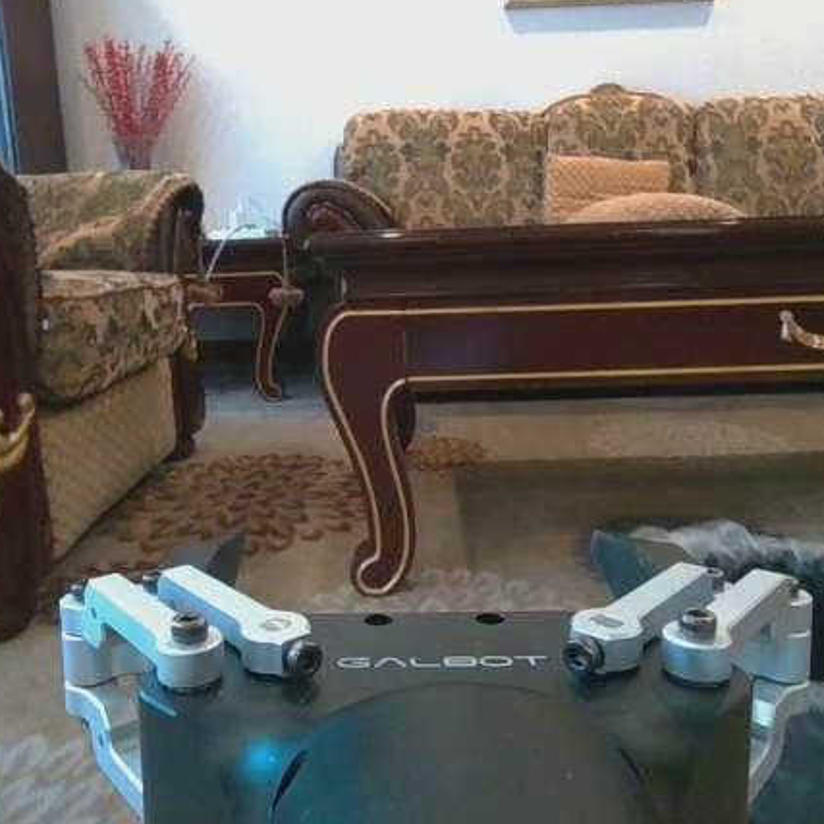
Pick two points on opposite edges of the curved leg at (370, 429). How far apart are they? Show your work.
True size ≈ 39.8 cm
Opposite edges: (357, 317), (391, 591)
Size in the image = √((391 − 357)² + (591 − 317)²) = 276 px
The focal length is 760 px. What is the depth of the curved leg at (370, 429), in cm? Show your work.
Distance = focal length × true size ÷ size in the image = 760 × 39.8 ÷ 276 = 109.6 cm
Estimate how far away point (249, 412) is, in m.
2.262
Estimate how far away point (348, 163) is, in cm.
278.0
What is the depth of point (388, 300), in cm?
101.3
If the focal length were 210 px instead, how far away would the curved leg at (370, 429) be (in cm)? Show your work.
Distance = focal length × true size ÷ size in the image = 210 × 39.8 ÷ 276 = 30.3 cm
